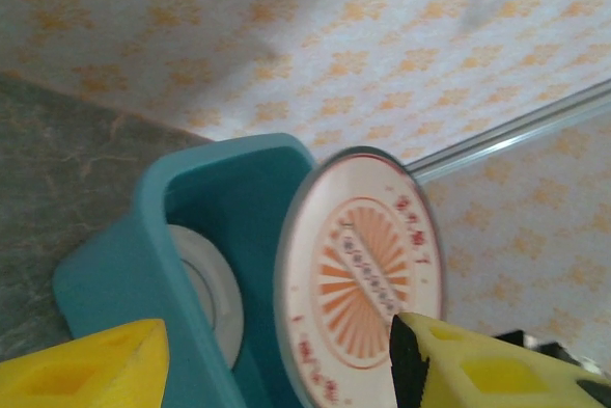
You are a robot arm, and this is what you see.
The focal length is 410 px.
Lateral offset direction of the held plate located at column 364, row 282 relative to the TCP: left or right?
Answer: Right.
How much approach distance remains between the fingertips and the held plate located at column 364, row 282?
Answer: About 15.5 centimetres, forward only.
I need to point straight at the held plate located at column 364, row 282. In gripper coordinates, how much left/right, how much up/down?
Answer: You'd move 5.7 centimetres right and 11.1 centimetres down.
